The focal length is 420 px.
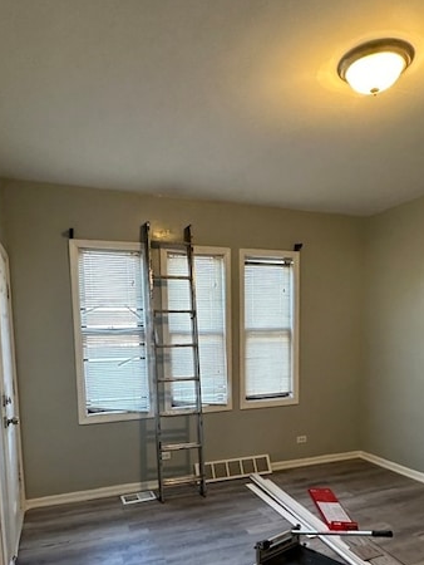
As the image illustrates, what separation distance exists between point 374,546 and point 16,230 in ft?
11.7

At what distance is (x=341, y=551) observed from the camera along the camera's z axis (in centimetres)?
232

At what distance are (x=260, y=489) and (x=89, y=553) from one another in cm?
162

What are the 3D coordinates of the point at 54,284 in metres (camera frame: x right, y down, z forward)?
(-1.29, 0.07, 3.58)

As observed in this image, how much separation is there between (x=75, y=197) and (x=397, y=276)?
121 inches

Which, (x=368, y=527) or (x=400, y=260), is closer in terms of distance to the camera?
(x=368, y=527)

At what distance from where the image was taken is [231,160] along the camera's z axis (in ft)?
10.7

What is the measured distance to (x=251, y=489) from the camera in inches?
136

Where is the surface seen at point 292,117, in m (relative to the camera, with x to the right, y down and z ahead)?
(0.48, -0.89, 2.69)

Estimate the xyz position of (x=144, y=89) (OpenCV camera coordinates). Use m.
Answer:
(-0.33, -0.91, 2.42)

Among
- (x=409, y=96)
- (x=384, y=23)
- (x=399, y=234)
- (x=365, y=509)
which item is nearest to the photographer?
(x=384, y=23)

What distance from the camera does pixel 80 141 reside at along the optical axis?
298 centimetres

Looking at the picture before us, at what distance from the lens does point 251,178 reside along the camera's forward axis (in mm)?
3633

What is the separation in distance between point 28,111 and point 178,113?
823 mm

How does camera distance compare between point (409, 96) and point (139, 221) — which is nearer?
point (409, 96)

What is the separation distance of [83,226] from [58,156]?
673 millimetres

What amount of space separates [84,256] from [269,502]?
2.60 metres

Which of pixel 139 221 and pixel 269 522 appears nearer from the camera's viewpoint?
pixel 269 522

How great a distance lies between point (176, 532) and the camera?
267 cm

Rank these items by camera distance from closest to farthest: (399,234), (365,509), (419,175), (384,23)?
(384,23), (365,509), (419,175), (399,234)

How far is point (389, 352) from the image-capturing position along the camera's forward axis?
418 centimetres

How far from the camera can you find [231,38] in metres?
2.06

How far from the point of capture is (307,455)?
416 cm
